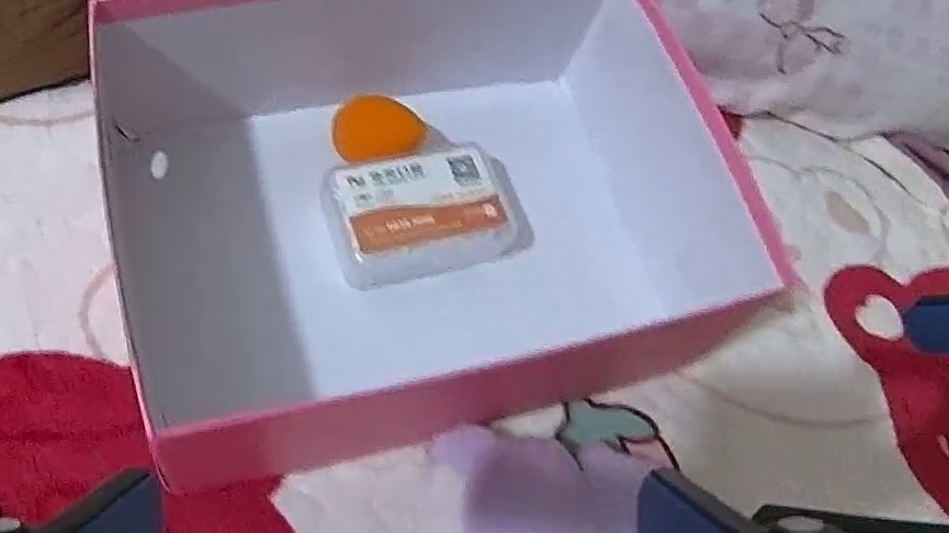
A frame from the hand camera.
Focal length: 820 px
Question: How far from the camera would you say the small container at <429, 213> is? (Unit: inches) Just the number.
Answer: 16.1

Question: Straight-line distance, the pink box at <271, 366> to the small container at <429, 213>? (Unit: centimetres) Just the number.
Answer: 10.9

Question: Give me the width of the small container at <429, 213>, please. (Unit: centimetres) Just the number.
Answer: 6.3

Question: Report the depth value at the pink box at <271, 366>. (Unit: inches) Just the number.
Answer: 15.5

